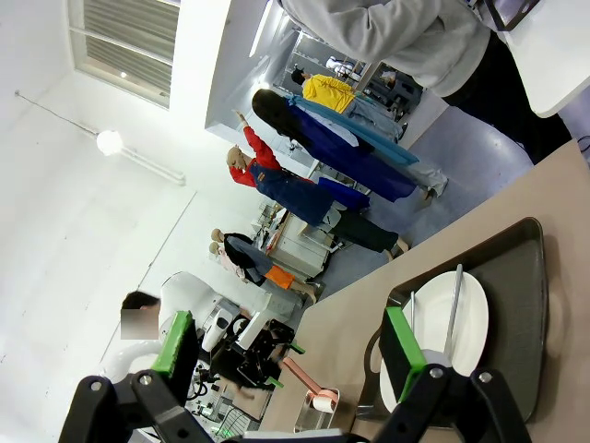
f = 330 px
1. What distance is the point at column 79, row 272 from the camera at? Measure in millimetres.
4016
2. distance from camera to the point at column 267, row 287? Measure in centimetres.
521.1
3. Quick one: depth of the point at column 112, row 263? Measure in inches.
170.8
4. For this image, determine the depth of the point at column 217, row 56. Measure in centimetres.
338.2
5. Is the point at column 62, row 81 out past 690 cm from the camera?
Nope.
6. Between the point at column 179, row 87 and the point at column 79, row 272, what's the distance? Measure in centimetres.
289.2
